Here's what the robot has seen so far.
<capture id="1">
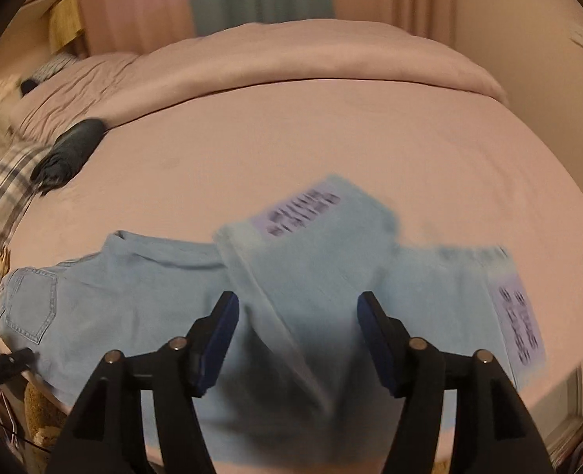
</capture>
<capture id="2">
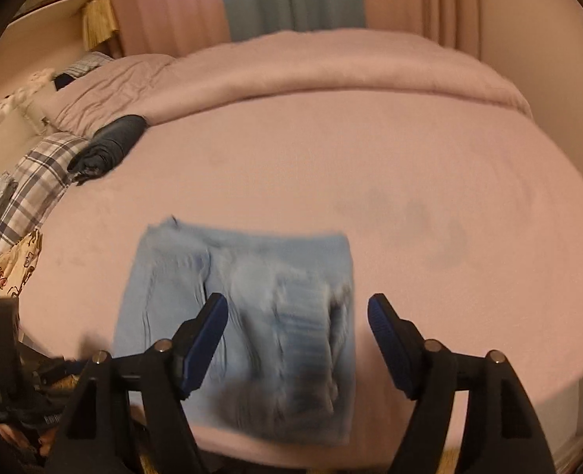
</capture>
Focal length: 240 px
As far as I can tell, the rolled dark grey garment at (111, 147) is 530 millimeters from the camera.
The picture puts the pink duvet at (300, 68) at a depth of 533 millimeters.
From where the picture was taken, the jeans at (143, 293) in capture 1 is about 204 millimeters away.
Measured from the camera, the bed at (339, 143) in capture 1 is 326 millimeters away.
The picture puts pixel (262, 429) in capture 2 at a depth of 147 millimeters.
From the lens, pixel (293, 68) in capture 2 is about 537 millimeters away.
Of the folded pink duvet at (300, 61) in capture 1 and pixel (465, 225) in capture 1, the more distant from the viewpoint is the folded pink duvet at (300, 61) in capture 1.
